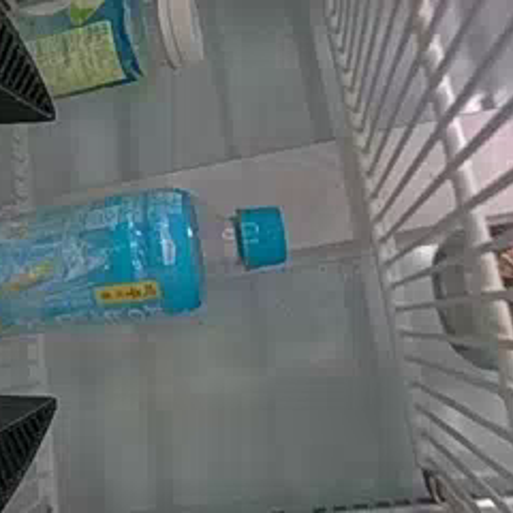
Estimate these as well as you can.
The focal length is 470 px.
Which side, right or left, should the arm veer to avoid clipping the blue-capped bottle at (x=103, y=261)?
right

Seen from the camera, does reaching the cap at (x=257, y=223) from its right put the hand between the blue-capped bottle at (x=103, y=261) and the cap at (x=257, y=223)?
no

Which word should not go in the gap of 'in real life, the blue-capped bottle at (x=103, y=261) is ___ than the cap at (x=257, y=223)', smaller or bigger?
smaller

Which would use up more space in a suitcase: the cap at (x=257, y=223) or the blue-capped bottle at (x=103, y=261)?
the blue-capped bottle

